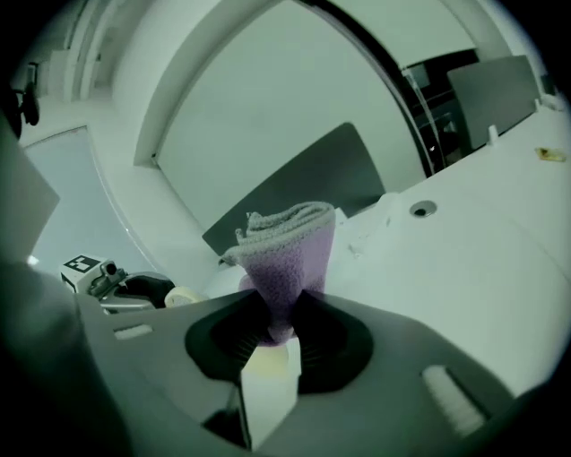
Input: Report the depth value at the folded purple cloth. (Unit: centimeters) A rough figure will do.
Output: 8 centimetres
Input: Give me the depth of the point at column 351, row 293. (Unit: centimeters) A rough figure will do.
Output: 23 centimetres
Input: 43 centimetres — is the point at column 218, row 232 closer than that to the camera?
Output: no
